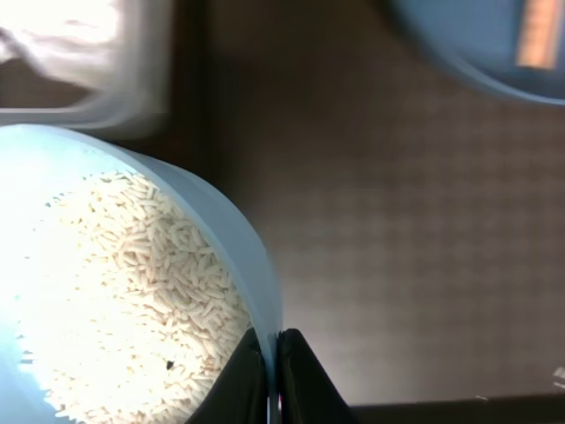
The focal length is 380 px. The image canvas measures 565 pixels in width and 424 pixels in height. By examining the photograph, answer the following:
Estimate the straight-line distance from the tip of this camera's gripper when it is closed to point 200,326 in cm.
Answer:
2.2

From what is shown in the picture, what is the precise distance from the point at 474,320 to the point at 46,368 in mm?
225

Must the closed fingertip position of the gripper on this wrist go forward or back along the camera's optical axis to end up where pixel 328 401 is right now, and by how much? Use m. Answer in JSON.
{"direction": "back", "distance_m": 0.035}

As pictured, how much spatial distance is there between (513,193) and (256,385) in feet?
0.732

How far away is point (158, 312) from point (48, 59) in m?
0.160

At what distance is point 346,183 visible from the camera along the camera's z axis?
0.737 ft

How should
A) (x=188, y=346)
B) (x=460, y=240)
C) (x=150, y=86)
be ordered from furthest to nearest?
(x=460, y=240), (x=150, y=86), (x=188, y=346)

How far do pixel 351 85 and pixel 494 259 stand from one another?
13.5cm

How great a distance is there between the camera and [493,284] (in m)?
0.235

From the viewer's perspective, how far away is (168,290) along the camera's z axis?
0.108 meters

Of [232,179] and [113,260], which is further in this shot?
[232,179]

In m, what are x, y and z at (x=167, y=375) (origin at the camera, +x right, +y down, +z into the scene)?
(-0.033, 0.046, 0.107)

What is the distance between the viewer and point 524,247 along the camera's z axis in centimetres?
23.5

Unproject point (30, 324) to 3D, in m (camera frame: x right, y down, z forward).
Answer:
(-0.079, 0.035, 0.115)

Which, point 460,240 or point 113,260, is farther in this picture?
point 460,240

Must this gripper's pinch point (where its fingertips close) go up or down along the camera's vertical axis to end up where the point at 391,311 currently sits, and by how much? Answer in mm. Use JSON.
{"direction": "down", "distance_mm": 26}

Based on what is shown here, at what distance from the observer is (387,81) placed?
22.4cm

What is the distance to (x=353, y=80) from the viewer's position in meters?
0.222

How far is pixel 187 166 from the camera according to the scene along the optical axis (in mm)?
216

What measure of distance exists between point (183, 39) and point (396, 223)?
6.34 inches

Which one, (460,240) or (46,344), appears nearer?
(46,344)

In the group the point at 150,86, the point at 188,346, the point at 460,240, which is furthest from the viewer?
the point at 460,240

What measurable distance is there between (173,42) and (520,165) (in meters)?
0.215

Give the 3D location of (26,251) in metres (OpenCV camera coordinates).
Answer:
(-0.079, 0.012, 0.114)

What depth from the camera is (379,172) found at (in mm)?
226

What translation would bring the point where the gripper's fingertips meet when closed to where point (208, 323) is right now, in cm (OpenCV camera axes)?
(-1.6, -0.3, 1.1)

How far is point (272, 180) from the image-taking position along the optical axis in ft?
0.726
